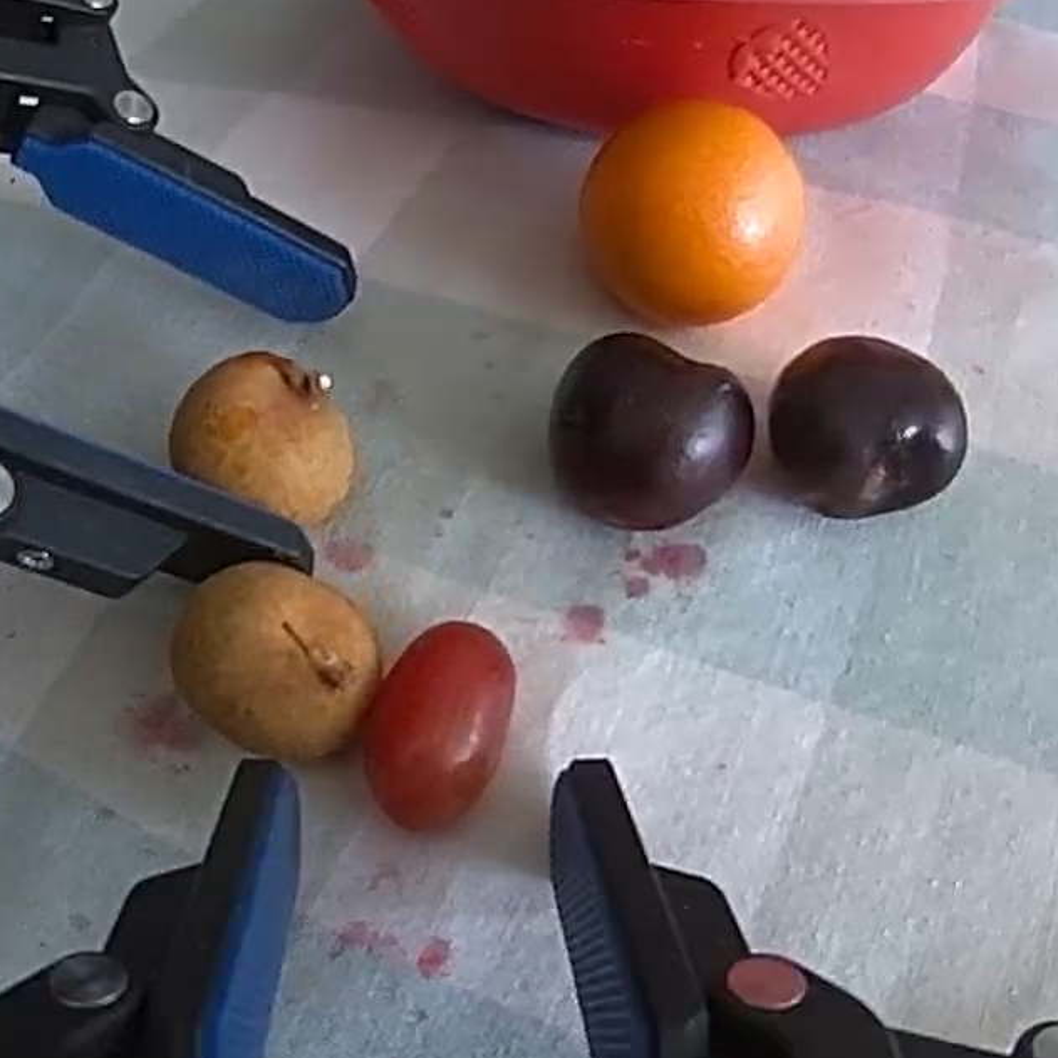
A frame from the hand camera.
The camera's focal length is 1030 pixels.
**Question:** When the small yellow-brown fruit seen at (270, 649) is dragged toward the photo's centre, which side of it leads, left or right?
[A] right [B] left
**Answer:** A

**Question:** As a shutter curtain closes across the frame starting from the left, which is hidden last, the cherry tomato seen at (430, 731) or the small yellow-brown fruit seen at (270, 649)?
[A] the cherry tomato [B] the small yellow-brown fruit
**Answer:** A

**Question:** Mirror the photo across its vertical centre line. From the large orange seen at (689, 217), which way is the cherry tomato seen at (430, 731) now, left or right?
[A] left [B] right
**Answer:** B

